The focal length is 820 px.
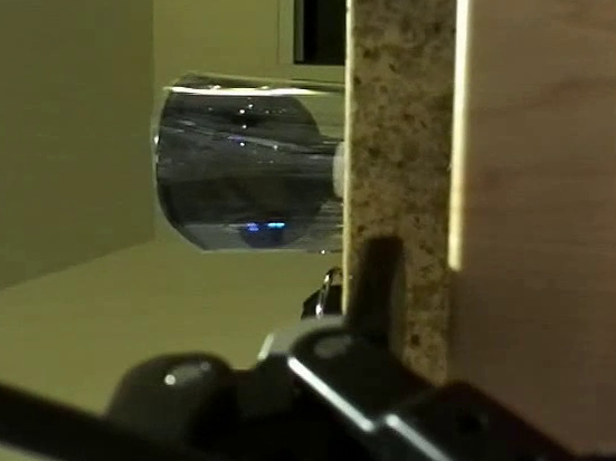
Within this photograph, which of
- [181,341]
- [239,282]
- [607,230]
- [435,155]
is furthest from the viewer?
[239,282]

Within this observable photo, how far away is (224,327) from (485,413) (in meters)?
3.297

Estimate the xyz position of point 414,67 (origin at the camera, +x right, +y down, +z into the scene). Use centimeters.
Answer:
(3.0, -4.7, 23.1)

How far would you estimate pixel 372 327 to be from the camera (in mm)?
126

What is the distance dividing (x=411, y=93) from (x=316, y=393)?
0.138 meters

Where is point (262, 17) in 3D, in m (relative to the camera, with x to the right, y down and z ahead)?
(-0.221, -1.068, 4.173)

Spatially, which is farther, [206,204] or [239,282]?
[239,282]

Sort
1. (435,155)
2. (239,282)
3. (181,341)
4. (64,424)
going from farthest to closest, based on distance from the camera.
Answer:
(239,282), (181,341), (435,155), (64,424)

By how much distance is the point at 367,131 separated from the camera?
0.778 feet

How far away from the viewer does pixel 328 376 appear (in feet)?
0.364

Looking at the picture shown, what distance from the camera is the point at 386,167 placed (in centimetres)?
23.7

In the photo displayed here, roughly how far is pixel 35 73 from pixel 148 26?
32.11 inches

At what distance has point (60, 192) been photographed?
12.771 feet

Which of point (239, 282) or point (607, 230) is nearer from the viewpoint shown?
point (607, 230)

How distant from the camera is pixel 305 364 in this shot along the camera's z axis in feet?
0.375

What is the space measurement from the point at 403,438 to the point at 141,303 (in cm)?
358.6

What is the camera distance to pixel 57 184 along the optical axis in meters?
3.852

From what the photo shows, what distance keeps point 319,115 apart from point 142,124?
377.0 cm

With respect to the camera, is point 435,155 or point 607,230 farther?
point 435,155

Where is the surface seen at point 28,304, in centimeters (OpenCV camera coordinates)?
(-106.6, 28.2, 353.6)

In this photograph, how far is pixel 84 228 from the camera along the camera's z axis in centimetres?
408.1

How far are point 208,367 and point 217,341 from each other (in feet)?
10.364

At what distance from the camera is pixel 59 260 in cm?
396.0
